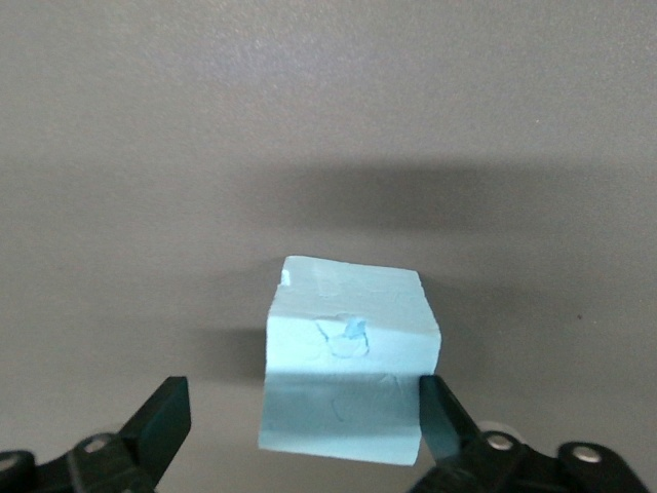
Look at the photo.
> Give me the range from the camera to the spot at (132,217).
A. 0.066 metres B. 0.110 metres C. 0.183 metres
C
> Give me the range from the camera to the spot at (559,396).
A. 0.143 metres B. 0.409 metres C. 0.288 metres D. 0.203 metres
D
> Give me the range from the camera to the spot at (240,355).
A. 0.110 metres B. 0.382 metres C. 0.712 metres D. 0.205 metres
D
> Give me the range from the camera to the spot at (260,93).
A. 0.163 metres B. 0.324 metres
A
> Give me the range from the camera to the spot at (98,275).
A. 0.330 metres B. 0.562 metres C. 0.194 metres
C
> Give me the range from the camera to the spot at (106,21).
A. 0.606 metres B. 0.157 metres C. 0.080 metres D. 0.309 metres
B
